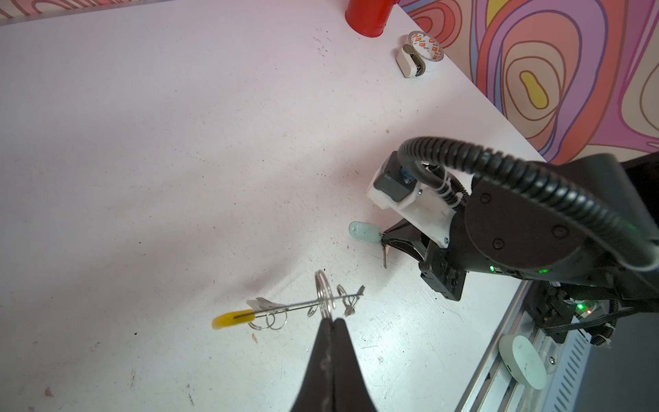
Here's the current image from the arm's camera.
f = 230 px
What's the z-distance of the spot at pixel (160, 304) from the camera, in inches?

9.3

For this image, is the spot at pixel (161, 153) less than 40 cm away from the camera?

yes

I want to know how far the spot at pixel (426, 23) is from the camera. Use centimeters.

64.0

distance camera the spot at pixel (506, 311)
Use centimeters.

34.7

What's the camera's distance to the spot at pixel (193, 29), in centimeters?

38.1

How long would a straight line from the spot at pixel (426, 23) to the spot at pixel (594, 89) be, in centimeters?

40.6

